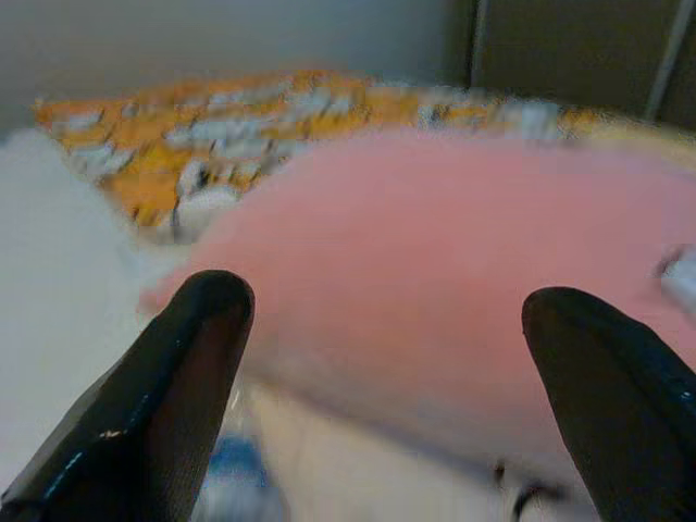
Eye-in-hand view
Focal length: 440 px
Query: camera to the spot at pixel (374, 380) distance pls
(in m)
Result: 0.23
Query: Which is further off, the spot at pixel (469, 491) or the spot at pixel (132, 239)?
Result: spot at pixel (132, 239)
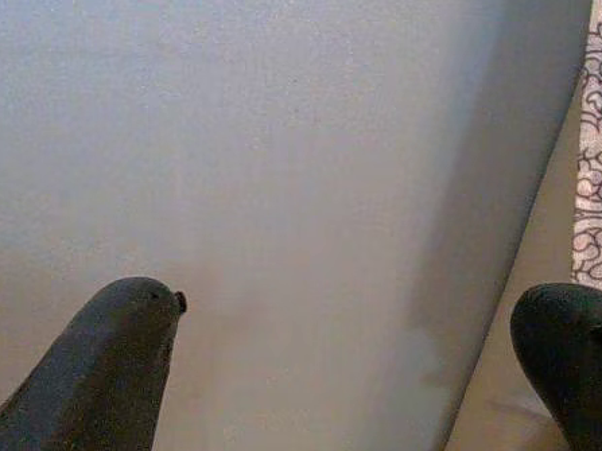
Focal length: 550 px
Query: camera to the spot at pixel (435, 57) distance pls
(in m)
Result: 0.48
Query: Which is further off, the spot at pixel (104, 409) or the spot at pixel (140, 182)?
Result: spot at pixel (140, 182)
